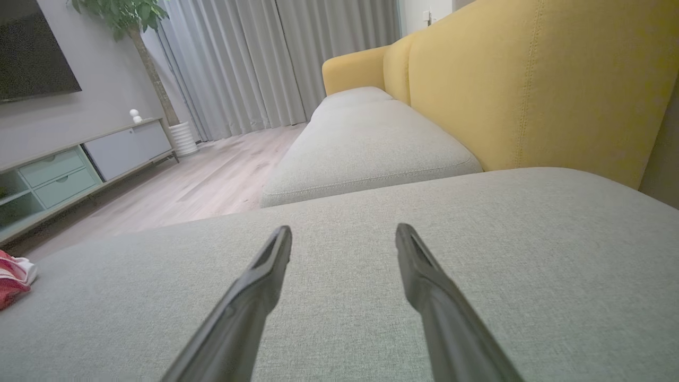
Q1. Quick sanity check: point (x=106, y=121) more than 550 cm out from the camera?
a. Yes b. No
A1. b. No

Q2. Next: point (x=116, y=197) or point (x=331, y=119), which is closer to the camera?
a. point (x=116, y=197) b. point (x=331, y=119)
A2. b. point (x=331, y=119)

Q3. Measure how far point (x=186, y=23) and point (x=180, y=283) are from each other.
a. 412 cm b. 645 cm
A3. a. 412 cm

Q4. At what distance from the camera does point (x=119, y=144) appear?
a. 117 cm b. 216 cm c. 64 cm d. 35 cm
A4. b. 216 cm

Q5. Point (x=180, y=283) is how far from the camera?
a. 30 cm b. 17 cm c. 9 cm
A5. a. 30 cm

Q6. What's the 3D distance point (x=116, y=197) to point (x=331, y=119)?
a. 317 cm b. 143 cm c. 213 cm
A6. c. 213 cm

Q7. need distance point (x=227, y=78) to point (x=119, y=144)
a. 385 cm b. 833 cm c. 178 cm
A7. c. 178 cm

